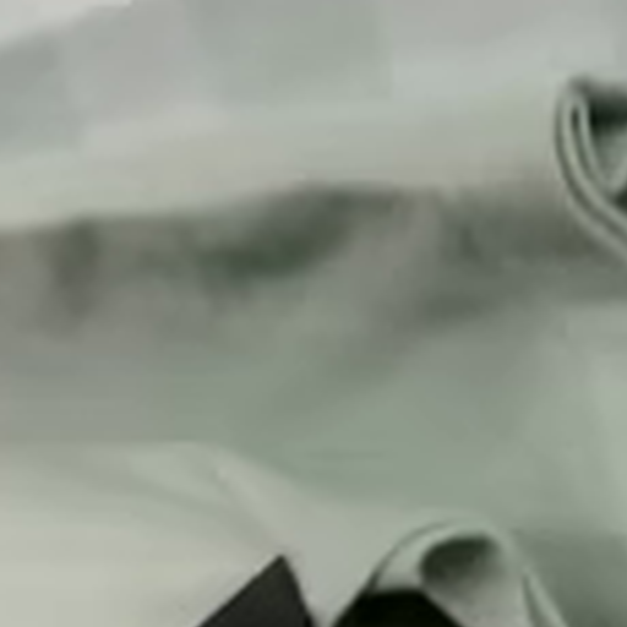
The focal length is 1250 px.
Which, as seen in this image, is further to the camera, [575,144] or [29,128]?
[29,128]

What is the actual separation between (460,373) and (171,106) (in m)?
0.08

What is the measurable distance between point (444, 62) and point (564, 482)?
74 mm

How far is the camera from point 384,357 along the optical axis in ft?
0.73

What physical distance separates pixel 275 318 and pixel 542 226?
0.190 ft

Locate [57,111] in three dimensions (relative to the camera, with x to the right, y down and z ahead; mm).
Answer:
(-54, -42, 263)

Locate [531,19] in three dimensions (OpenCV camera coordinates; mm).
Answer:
(34, -46, 194)

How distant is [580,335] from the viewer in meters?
0.21

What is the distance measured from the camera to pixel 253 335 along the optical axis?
236 mm

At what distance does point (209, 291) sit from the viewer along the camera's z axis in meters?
0.24

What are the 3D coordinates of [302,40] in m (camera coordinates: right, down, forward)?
(-0.002, -0.048, 0.221)

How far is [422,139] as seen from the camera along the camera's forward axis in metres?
0.21

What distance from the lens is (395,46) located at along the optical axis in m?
0.21

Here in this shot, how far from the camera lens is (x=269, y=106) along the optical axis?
23.1 centimetres

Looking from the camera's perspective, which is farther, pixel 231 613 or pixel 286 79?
pixel 286 79

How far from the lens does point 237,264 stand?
0.23 metres

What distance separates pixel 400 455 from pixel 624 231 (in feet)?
0.20

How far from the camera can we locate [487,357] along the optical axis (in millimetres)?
215

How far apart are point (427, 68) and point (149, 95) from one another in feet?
0.21
